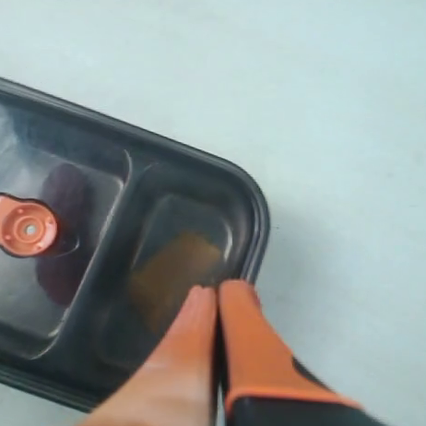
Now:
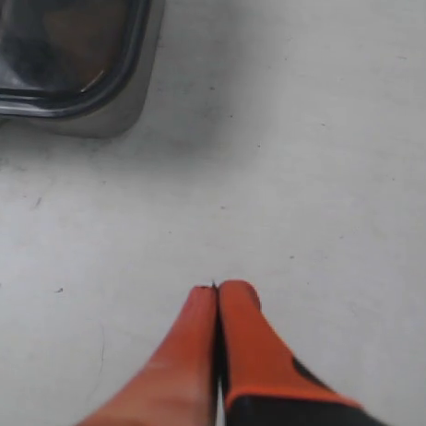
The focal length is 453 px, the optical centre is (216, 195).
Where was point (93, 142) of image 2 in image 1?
hidden
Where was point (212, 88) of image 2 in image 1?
hidden
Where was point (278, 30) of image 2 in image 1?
[330, 297]
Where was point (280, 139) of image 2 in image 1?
hidden
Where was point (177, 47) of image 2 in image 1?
hidden
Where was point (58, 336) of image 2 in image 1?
out of view
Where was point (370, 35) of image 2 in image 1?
[412, 325]
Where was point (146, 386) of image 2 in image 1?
on the gripper
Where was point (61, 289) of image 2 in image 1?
out of view
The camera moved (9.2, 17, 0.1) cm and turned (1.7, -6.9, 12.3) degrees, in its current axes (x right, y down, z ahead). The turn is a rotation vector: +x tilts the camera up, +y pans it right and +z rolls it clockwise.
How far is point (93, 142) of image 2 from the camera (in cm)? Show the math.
In image 1: hidden, so can't triangulate
Depth by eye ≈ 29.7 cm
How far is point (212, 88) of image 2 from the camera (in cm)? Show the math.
In image 1: hidden, so can't triangulate
Depth by eye ≈ 30.0 cm
